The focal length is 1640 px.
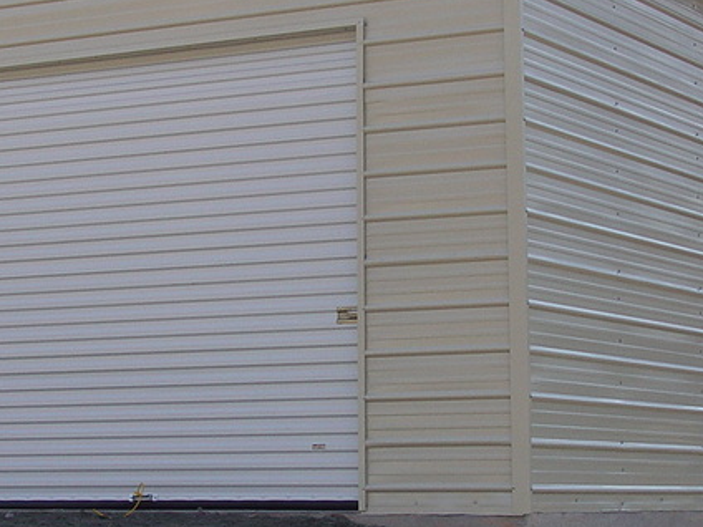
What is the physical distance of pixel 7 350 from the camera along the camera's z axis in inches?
397

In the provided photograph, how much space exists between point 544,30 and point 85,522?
3.66m

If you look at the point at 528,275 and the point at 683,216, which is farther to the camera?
the point at 683,216

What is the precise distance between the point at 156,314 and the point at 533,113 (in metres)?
2.53

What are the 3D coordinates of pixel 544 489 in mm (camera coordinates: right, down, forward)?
(1006, 1187, 8735)

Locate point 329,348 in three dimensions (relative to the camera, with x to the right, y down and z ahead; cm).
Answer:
(-13, 48, 926)

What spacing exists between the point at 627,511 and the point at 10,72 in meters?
4.62

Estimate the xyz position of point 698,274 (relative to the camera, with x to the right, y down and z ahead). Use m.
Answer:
(2.18, 0.07, 10.61)

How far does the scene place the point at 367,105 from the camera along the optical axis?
918 cm

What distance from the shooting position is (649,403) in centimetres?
982

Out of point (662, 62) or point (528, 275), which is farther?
point (662, 62)

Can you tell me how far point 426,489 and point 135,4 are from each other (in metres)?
3.44

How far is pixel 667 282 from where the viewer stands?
10.2 meters

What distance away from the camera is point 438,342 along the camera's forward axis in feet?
29.1

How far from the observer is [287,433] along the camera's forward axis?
930 centimetres

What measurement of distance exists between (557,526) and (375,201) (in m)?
2.00

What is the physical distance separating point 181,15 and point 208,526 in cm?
324

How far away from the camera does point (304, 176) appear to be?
9443 mm

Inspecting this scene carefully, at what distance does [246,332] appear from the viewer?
9.51 metres

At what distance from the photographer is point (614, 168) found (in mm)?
9772
